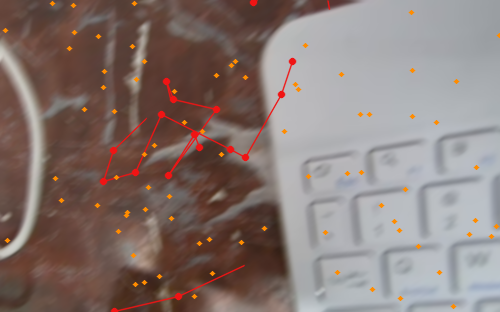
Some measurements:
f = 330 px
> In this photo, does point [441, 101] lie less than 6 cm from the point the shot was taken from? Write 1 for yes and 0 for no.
0
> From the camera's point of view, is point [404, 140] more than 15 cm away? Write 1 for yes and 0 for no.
0
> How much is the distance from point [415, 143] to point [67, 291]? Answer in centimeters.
12.3
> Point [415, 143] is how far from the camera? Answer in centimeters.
10.6
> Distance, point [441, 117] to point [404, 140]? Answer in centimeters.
1.0
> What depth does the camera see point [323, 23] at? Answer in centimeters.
9.9
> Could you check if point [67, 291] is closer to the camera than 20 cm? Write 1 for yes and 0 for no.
1
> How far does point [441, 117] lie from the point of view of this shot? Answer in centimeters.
10.6
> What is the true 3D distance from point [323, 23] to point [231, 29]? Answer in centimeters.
2.5
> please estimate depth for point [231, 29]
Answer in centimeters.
10.0
